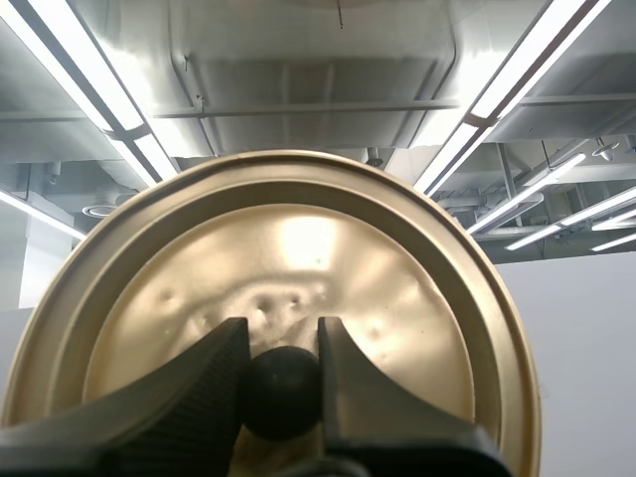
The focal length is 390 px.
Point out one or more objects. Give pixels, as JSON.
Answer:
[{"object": "lid", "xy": [298, 247]}]

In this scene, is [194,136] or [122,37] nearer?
[122,37]

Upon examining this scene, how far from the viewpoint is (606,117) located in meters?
2.118

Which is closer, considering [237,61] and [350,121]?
[237,61]

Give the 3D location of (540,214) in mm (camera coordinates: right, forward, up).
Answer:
(2092, 3736, 227)

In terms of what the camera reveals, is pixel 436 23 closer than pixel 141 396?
No

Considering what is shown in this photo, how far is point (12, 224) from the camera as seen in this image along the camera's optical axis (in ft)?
7.965

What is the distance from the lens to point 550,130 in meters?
2.233

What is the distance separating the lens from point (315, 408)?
11.3 centimetres

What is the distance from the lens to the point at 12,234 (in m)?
2.411

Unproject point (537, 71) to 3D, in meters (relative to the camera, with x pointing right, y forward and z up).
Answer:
(0.419, 0.756, 0.329)

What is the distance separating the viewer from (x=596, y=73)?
1821 mm

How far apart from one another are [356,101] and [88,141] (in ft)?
4.616

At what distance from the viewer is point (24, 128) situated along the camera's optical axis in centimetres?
188.0

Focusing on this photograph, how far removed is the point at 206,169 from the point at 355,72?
1550mm

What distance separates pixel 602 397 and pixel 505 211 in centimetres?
317.9

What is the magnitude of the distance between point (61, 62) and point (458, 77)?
1425mm

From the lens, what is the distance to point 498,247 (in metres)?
3.922
